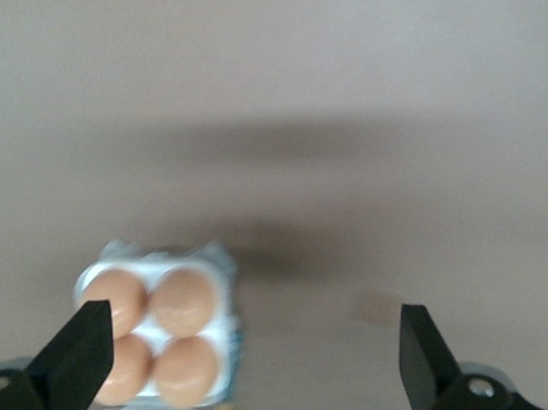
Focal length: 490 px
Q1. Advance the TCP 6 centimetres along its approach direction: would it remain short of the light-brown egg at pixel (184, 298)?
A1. Yes.

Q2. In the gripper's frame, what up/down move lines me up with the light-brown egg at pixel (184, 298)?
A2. You'd move 0.057 metres down.

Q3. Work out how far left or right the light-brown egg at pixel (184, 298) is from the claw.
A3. Around 0.056 metres left.

